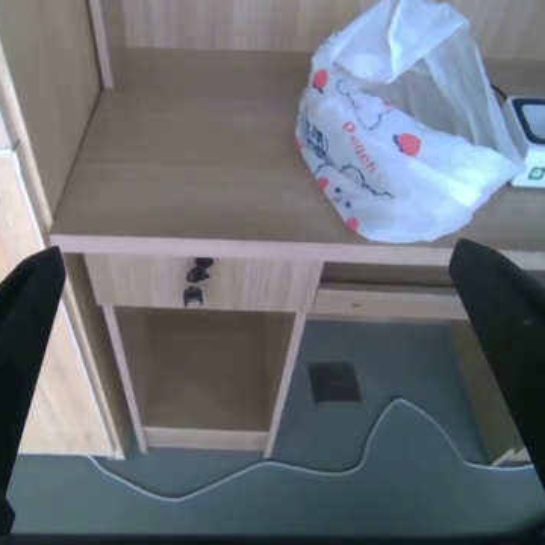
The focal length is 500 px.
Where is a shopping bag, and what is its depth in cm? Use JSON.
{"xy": [391, 129], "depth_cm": 49.3}
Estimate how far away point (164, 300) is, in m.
0.617
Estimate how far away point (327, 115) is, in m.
0.537
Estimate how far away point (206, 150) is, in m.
0.619
